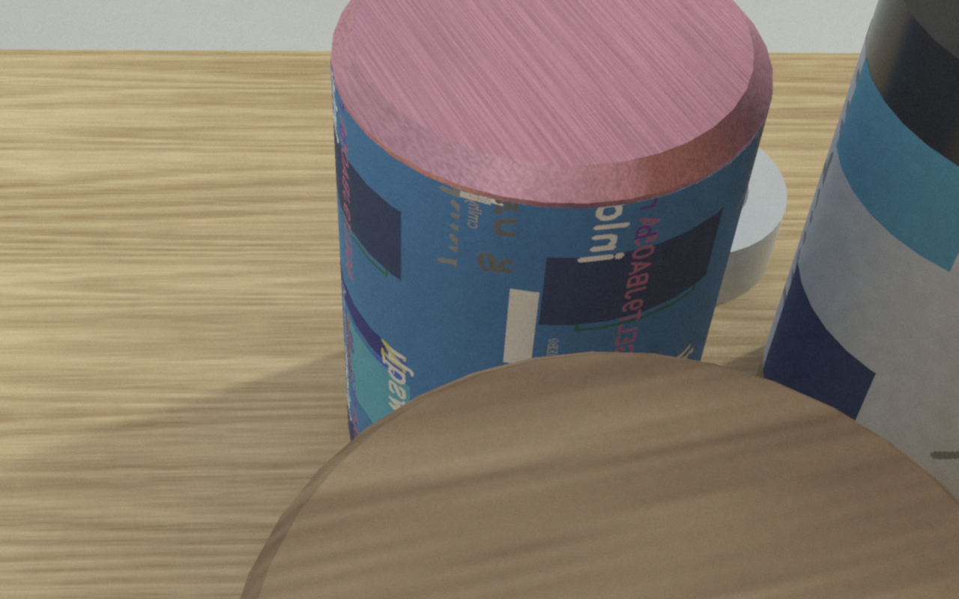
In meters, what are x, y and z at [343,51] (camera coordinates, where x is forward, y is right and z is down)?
(0.209, -0.022, -0.041)

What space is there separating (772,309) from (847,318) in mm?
78

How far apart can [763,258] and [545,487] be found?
0.217 m

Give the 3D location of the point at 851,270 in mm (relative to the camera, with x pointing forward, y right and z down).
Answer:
(239, 69, -5)

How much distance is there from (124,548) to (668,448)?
179mm

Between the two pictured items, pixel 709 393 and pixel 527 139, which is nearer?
pixel 709 393

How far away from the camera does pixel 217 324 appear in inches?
12.24

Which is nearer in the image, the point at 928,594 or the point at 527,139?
the point at 928,594

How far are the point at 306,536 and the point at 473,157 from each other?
0.301ft

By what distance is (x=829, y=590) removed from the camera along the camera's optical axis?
0.360ft

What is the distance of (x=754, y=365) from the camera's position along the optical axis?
31.0 centimetres

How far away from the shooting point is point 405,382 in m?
0.235

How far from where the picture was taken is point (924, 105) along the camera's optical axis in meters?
0.208

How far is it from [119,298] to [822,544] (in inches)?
9.27

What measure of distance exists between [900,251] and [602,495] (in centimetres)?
12.9

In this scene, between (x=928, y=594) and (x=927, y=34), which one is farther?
(x=927, y=34)

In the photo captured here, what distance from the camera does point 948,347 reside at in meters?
0.230

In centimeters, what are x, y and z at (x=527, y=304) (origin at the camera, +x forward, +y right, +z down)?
(20.7, 0.8, 0.1)

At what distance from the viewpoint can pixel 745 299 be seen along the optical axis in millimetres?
324

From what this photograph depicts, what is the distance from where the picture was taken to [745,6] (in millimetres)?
1806

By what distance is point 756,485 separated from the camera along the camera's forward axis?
0.117 meters
